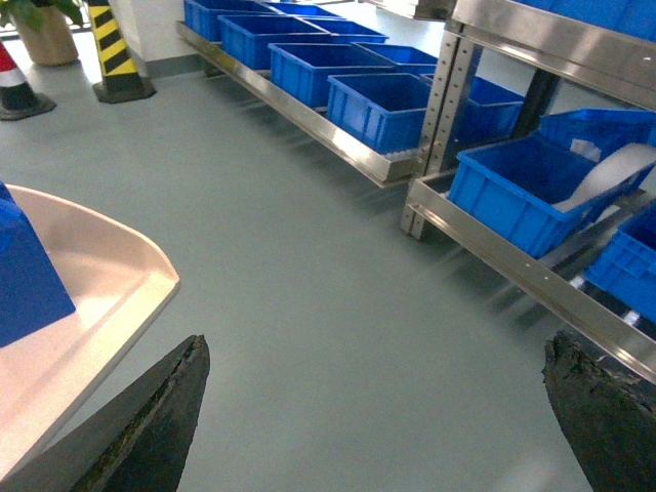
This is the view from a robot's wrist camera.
The post located at (112, 41) sits 2143 mm from the camera.
Comparing the spot at pixel (427, 124) with the spot at pixel (155, 386), the object at greater depth is the spot at pixel (427, 124).
Behind the spot at pixel (125, 467), at a greater camera distance, sits the spot at pixel (603, 198), by 1058 mm.
The spot at pixel (600, 336) appears at a camera distance of 1003 mm.
The 3D distance between the spot at pixel (603, 198) and the post located at (112, 41) comes to 2379 mm.
Relative to the camera, the spot at pixel (492, 247) sits at a depth of 1155 mm.
